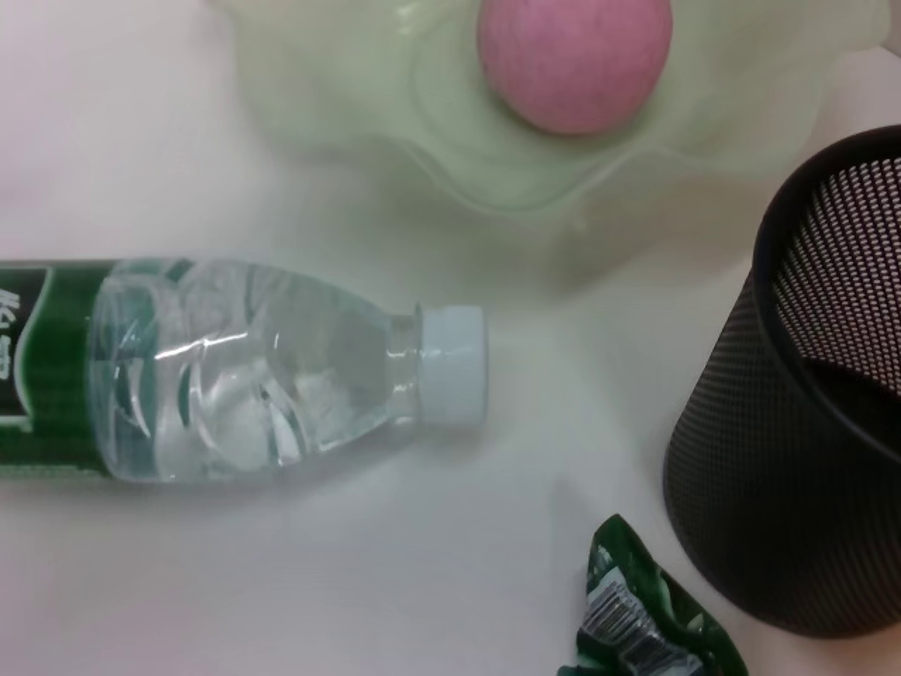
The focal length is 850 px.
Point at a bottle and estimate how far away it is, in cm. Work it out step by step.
Location: (148, 372)
Edges: (243, 264), (243, 472)
Size in the image = 472 − 264 = 208 px
Physical size ≈ 5.5 cm
Distance = focal length × physical size / size in the image = 850 × 5.5 / 208 = 22.5 cm
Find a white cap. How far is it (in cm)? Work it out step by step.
Location: (455, 334)
Edges: (453, 307), (453, 426)
Size in the image = 426 − 307 = 119 px
Physical size ≈ 3.2 cm
Distance = focal length × physical size / size in the image = 850 × 3.2 / 119 = 22.9 cm
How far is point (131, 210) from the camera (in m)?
0.303
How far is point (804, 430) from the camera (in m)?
0.153
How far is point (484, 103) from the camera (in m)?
0.316
